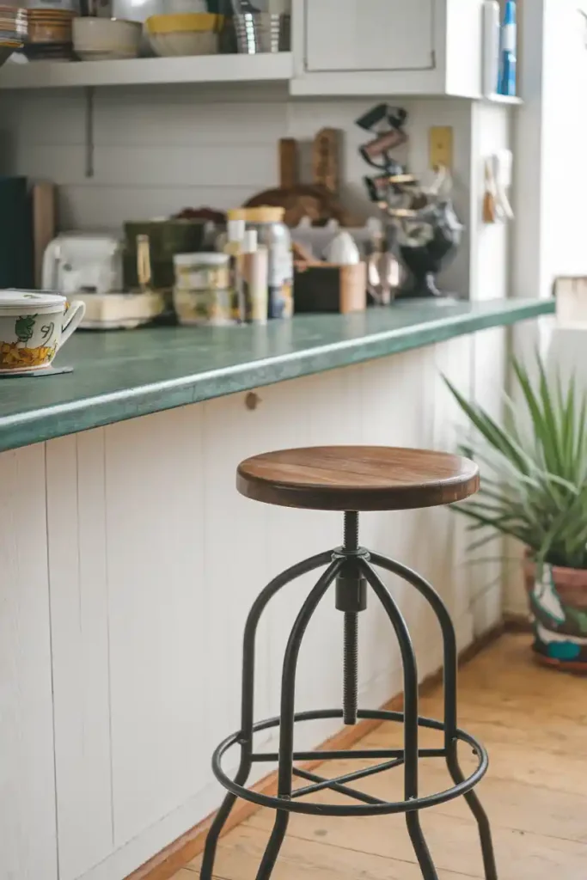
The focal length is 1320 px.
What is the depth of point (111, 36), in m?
3.371
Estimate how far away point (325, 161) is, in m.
3.416
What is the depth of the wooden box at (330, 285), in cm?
311.9
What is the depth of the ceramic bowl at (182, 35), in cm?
327.1
